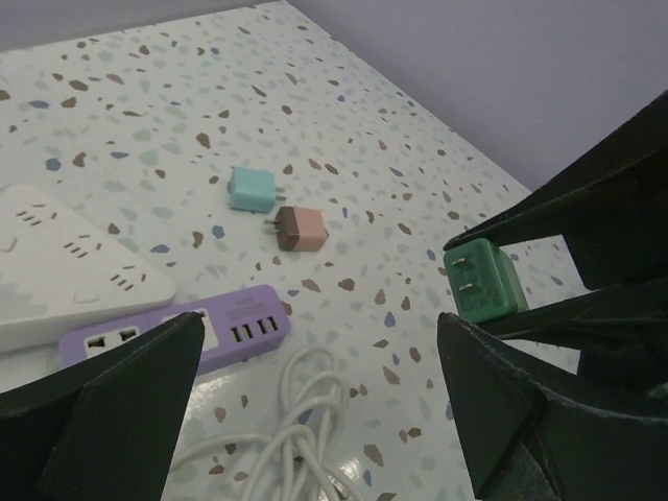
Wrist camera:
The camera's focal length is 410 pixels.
Query: Cropping away the half of the image without the teal plug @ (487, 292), which half would be kept, left or right?
Result: right
Query: Along the camera's left-right direction, which way would the teal plug have to move to get farther from the purple power strip: left or right?
Result: right
Query: To approach the purple power strip from its side facing away from the gripper, should you come in from the left or right, in the camera's view?
Result: left
